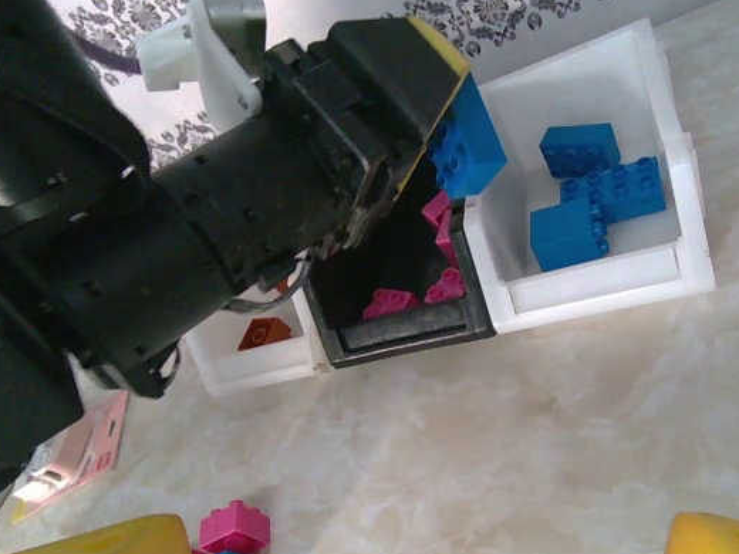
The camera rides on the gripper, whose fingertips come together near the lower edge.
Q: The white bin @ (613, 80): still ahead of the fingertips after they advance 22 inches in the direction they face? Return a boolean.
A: False
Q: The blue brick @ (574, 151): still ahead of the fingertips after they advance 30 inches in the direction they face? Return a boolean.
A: False
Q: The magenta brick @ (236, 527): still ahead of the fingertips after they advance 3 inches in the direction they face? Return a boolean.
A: True
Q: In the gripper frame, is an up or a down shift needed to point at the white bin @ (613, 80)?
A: Up
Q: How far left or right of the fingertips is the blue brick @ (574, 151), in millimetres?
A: Right: 105 millimetres
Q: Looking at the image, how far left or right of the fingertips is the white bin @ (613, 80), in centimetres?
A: Right: 12.7 centimetres
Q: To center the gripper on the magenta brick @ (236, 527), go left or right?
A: Left
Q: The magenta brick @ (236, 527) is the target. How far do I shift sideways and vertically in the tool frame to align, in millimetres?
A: Left: 117 millimetres and down: 187 millimetres
